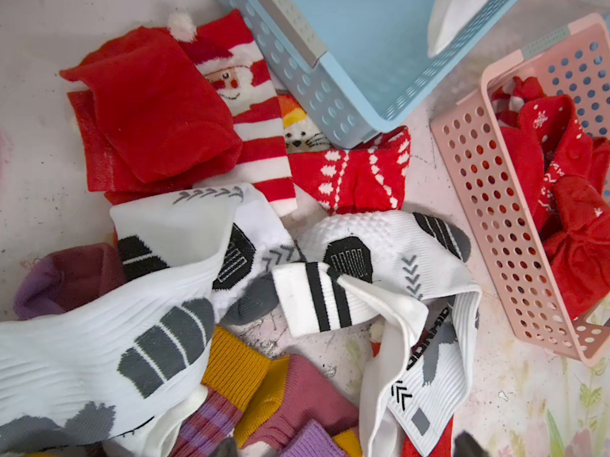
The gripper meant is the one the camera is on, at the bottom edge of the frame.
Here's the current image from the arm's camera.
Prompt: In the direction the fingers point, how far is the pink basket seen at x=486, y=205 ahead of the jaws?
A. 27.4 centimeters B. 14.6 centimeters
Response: A.

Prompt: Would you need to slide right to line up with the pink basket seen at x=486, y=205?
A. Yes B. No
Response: A.

